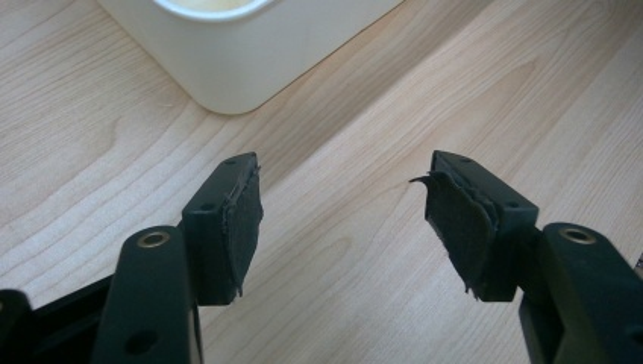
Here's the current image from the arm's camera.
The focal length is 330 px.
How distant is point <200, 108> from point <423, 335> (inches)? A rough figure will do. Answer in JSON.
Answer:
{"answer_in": 7}
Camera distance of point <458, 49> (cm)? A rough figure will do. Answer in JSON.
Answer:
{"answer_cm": 23}
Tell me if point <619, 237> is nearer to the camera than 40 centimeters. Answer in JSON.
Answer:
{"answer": true}
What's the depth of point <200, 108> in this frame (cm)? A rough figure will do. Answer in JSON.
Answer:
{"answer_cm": 18}
